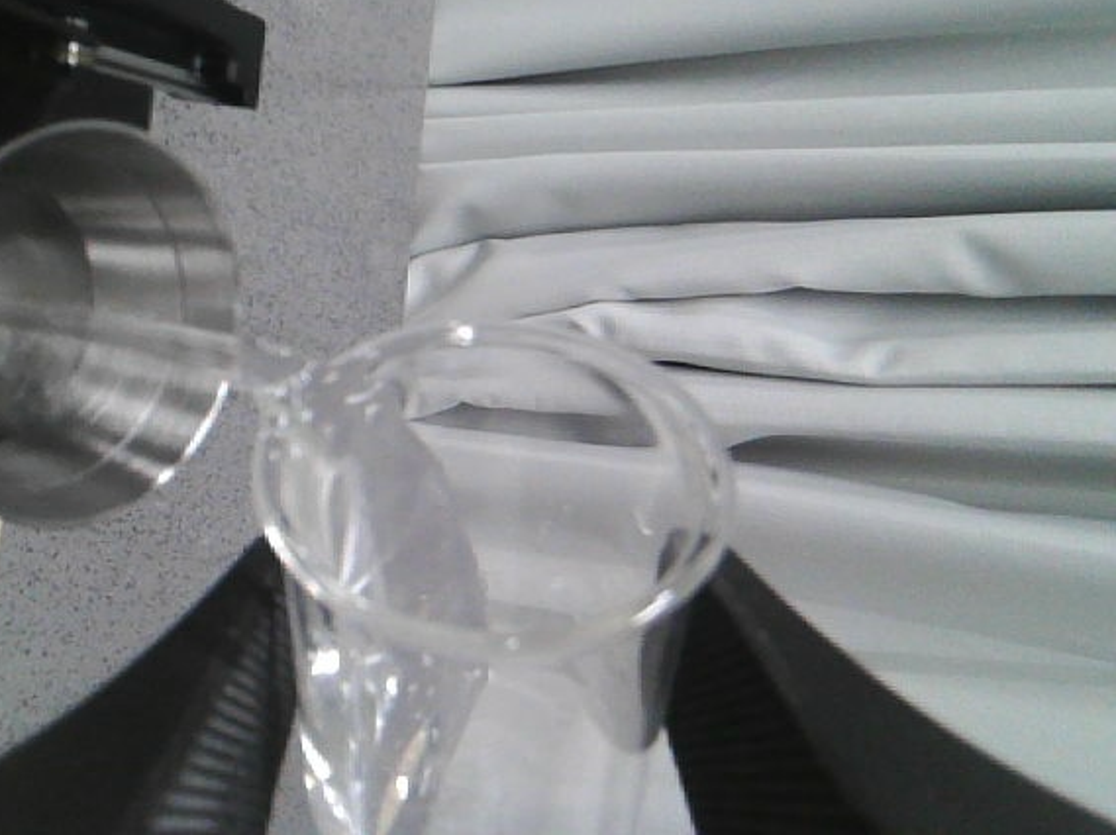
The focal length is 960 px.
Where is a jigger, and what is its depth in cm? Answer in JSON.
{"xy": [85, 218], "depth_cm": 12.0}
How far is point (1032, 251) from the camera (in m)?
0.502
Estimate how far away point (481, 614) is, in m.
0.143
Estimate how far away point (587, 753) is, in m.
0.116
